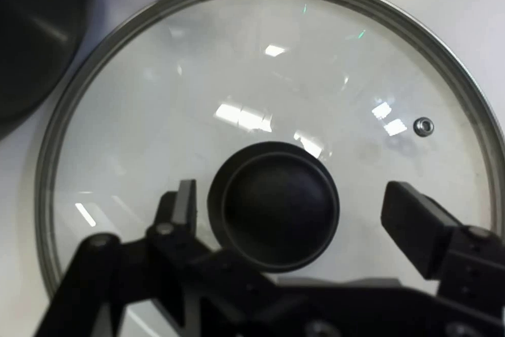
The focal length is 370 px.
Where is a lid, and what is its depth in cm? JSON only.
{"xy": [267, 57], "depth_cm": 21.8}
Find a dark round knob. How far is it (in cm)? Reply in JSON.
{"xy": [272, 197], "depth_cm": 16.2}
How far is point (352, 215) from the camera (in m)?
0.208
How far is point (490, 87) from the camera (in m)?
0.211
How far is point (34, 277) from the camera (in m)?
0.217
